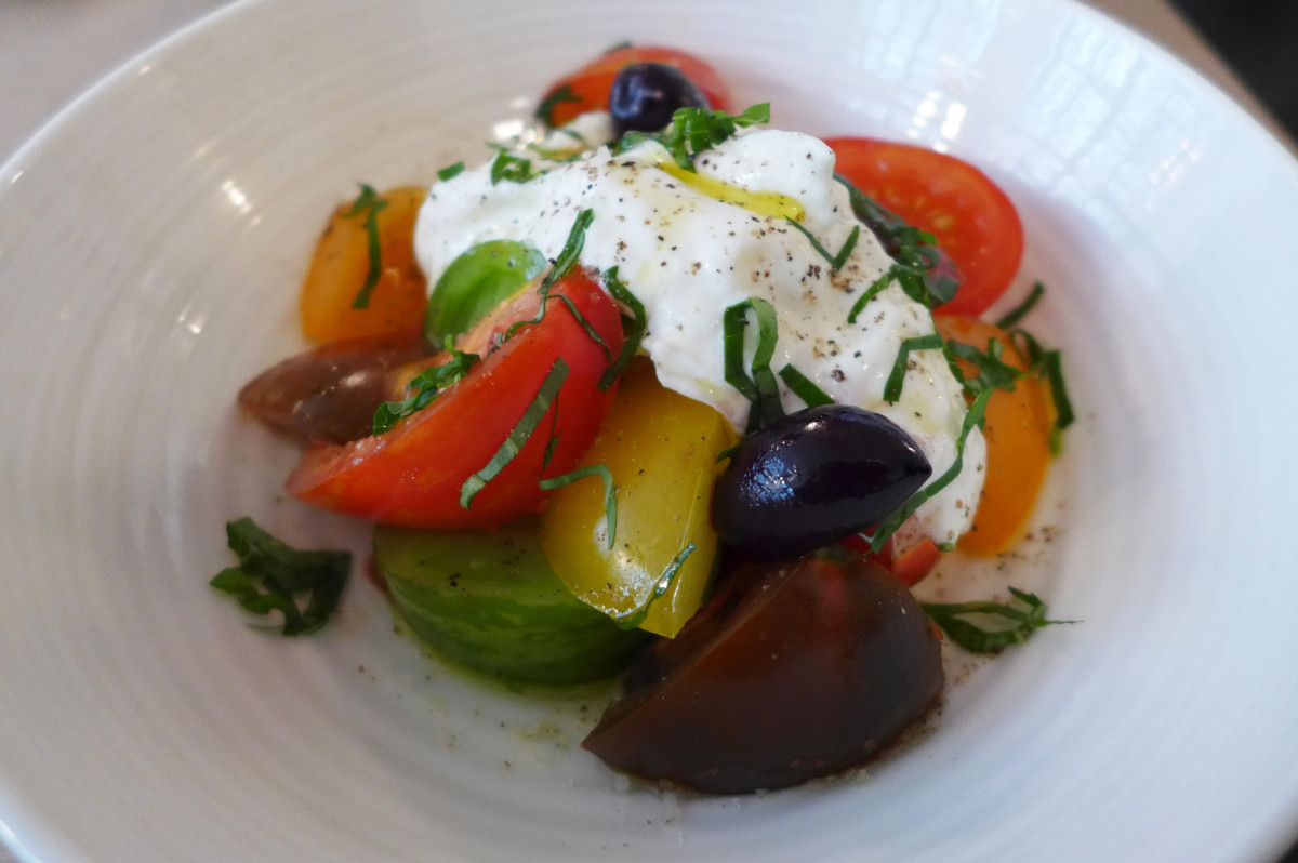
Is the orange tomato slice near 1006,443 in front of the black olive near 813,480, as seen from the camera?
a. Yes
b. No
b

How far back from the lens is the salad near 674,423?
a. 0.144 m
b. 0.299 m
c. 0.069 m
a

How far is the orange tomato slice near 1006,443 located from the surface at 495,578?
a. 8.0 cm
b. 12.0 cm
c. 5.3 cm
a

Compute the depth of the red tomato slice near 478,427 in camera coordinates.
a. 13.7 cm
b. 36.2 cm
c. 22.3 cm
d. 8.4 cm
a

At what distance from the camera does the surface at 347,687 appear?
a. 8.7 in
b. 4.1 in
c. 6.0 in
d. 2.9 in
c

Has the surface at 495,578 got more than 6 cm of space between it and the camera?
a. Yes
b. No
a

